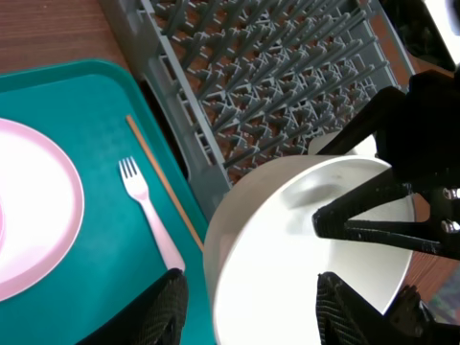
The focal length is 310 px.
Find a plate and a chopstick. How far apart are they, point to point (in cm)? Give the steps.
Plate: at (29, 171), depth ≈ 33.6 cm
Chopstick: at (129, 118), depth ≈ 40.7 cm
Difference across the image ≈ 10.8 cm
Depth difference = 40.7 - 33.6 = 7.1 cm
Straight-line distance = sqrt(difference across the image^2 + depth difference^2) = sqrt(10.8^2 + 7.1^2) = 12.9 cm
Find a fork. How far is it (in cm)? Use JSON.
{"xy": [135, 185], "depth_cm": 38.9}
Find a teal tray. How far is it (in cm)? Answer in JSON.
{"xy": [72, 100], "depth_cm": 38.0}
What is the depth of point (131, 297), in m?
0.363
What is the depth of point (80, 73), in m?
0.389
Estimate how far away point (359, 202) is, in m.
0.145
